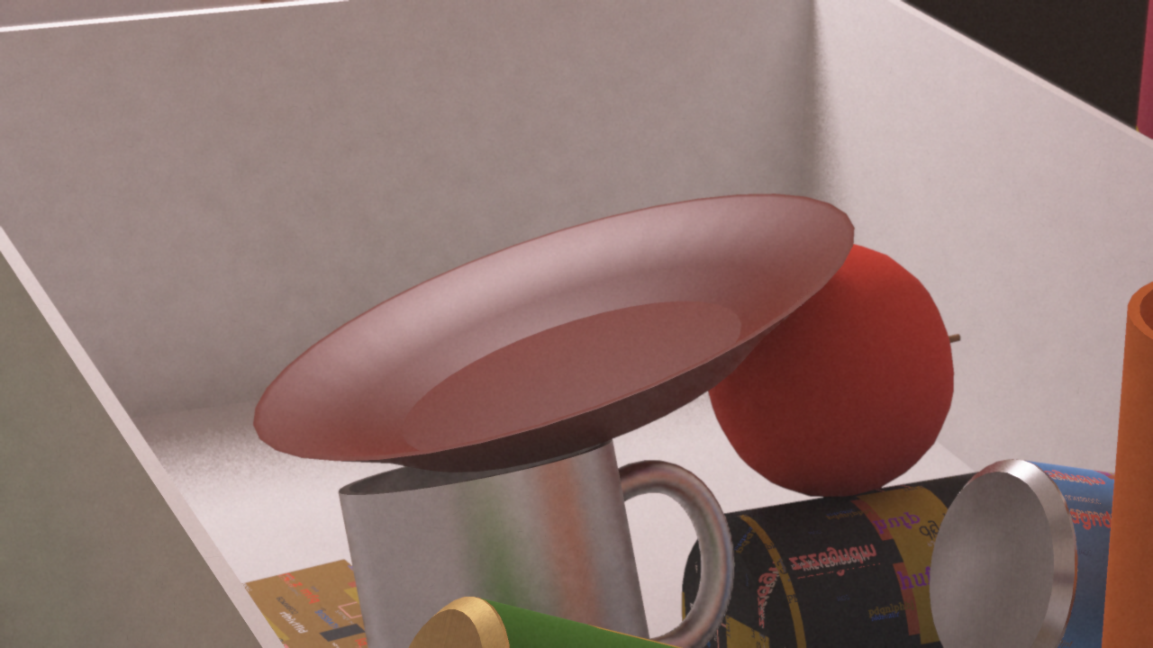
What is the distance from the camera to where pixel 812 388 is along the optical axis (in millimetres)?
931

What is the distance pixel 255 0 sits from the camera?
8.469 feet

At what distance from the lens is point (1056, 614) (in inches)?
32.18

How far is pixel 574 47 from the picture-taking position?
123.1 centimetres

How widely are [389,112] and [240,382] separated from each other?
0.13 meters

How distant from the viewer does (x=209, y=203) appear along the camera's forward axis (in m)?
1.19

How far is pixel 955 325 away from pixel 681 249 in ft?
0.80

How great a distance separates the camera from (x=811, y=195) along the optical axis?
1.29m

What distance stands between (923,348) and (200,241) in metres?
0.37

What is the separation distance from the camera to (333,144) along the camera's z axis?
1.20 meters

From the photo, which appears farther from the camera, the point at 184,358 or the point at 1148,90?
the point at 184,358

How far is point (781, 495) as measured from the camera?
1.16m

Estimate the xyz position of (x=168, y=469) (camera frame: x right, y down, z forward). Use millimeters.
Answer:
(-159, 57, 1169)

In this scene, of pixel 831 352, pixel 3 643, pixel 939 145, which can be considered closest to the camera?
pixel 831 352

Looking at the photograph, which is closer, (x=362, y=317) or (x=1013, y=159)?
(x=362, y=317)

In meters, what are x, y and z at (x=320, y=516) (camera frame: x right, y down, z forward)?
(-0.097, 0.073, 1.133)

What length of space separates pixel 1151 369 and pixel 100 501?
0.29 m
